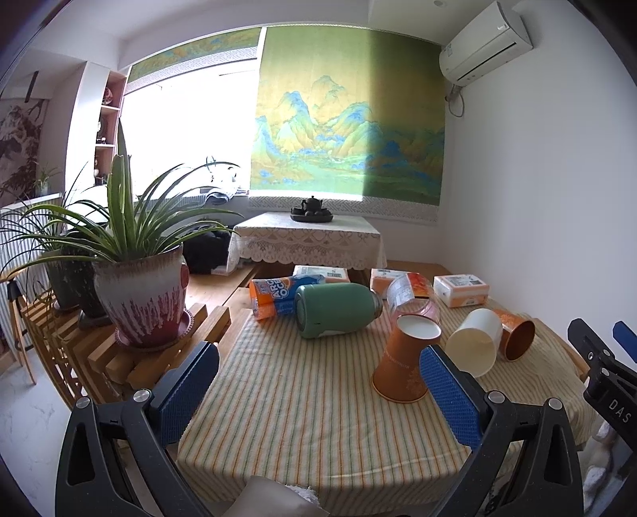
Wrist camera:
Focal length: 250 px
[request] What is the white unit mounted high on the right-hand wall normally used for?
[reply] It is an air conditioner, normally used to cool or heat the air in a room.
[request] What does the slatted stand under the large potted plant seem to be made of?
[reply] It seems to be made of wood.
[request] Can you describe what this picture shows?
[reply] A room with a striped cloth-covered table holding cups, a green container and some packages, with potted plants on the left, a landscape-painted blind at the window, and dark gripper arms in the foreground.
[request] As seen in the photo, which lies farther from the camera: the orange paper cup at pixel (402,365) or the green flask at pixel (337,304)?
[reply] The green flask
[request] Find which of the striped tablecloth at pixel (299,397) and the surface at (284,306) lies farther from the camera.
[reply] The surface at (284,306)
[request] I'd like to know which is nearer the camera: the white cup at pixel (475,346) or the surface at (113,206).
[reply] The surface at (113,206)
